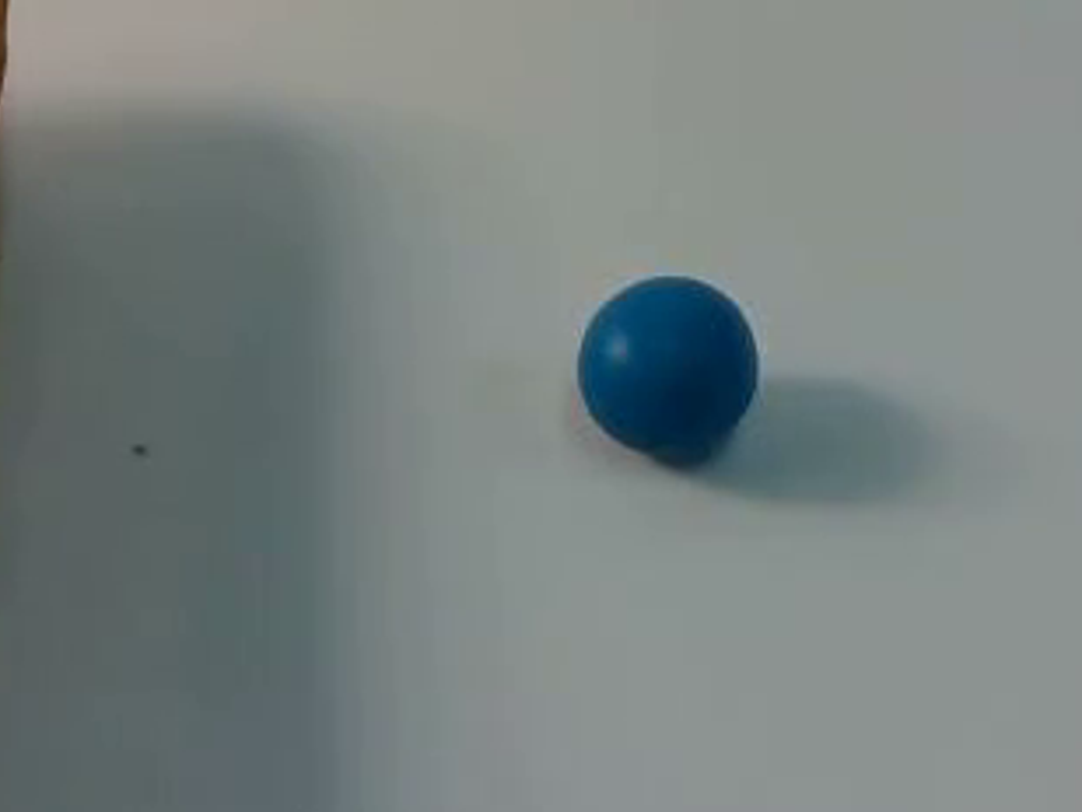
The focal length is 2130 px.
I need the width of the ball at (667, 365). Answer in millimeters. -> ~44 mm
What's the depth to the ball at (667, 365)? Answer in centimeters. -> ~50.1 cm
